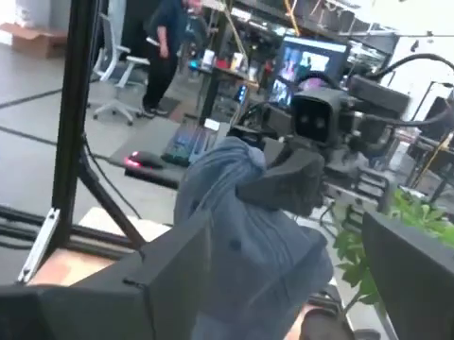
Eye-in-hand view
gap between jaw tips and the cloth near (270, 263)? -> 141 mm.
